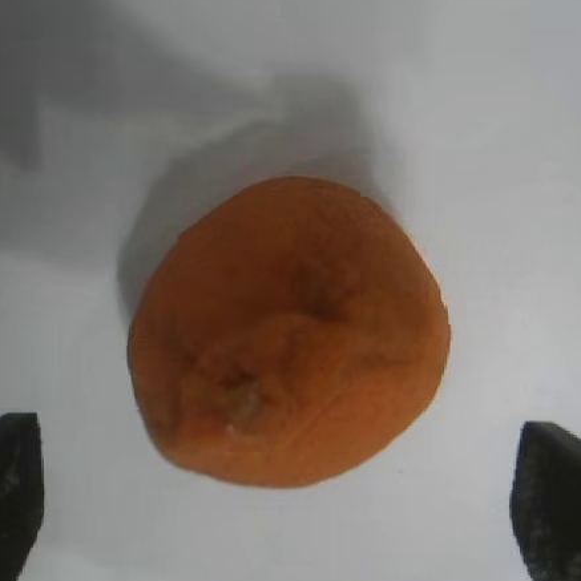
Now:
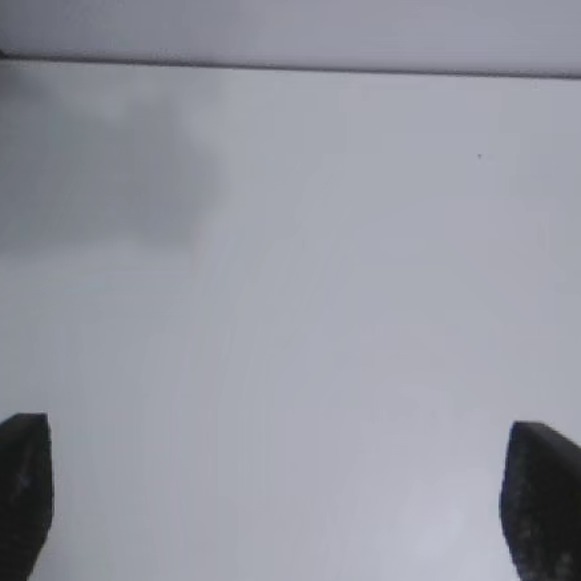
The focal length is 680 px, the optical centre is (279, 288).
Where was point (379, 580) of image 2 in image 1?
[486, 190]
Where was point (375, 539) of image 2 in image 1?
[485, 126]
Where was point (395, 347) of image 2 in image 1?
out of view
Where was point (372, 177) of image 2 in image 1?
out of view
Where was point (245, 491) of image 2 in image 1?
[282, 46]
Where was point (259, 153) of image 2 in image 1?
out of view
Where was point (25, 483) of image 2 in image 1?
on the gripper
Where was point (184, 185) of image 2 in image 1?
out of view
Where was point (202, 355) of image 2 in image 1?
out of view
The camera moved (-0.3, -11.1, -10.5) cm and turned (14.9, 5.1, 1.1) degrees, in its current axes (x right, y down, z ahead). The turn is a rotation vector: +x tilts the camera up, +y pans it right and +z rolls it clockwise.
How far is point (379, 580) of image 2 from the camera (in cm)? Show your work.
In image 1: (486, 190)
Lens distortion: small
With the camera's turn undone = (486, 190) rotated by (-14.9, -5.1, -1.1) degrees = (420, 365)
Disparity in y = 365 − 580 = -215 px
Pixels from centre = 365 − 288 = 77 px
Depth = (focal length × move down − pixels from centre × move ahead) ÷ disparity = (680 × (-11.1) − 77 × (-10.5)) ÷ (-215) = (-7548 − (-808.5)) ÷ (-215) = -6739.5 ÷ (-215) = 31.3 cm
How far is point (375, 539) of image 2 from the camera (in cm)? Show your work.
In image 1: (485, 126)
Lens distortion: small
With the camera's turn undone = (485, 126) rotated by (-14.9, -5.1, -1.1) degrees = (414, 304)
Disparity in y = 304 − 539 = -235 px
Pixels from centre = 304 − 288 = 16 px
Depth = (focal length × move down − pixels from centre × move ahead) ÷ disparity = (680 × (-11.1) − 16 × (-10.5)) ÷ (-235) = (-7548 − (-168)) ÷ (-235) = -7380 ÷ (-235) = 31.4 cm
